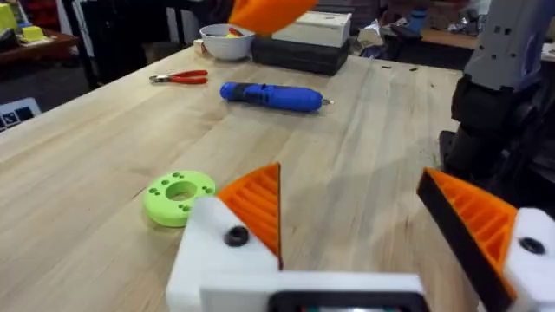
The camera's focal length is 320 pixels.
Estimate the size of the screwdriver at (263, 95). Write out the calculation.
True size ≈ 23.1 cm
Edge pixels: (220, 91), (331, 102)
Size in pixels = √((331 - 220)² + (102 - 91)²) = 112 px
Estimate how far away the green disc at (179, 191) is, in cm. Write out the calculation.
True size ≈ 8.5 cm
Edge pixels: (153, 219), (198, 172)
Size in pixels = √((198 - 153)² + (219 - 172)²) = 65 px
Distance = focal length × true size / size in pixels = 320 × 8.5 / 65 = 41.8 cm
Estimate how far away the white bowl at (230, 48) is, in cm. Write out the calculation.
True size ≈ 12.4 cm
Edge pixels: (204, 42), (251, 42)
Size in pixels = 251 - 204 = 47 px
Distance = focal length × true size / size in pixels = 320 × 12.4 / 47 = 84.4 cm
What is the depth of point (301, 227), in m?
0.377
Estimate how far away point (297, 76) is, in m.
0.779
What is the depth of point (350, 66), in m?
0.858
